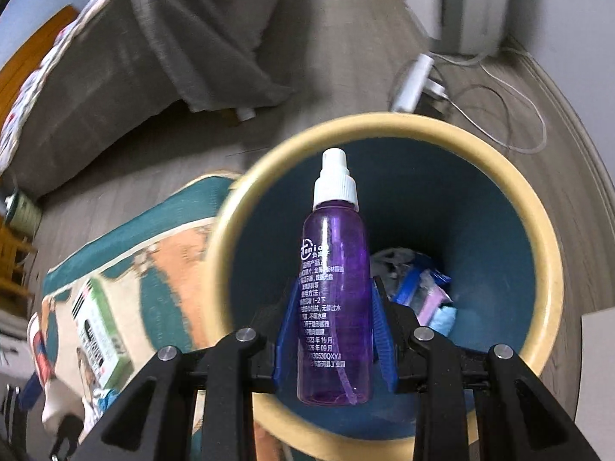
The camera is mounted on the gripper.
viewer distance to the purple bottle	9.3 centimetres
the purple bottle aperture needed	2.9 centimetres
3D dist the purple bottle at (334, 341) to the waste bin at (435, 191)	19.2 centimetres
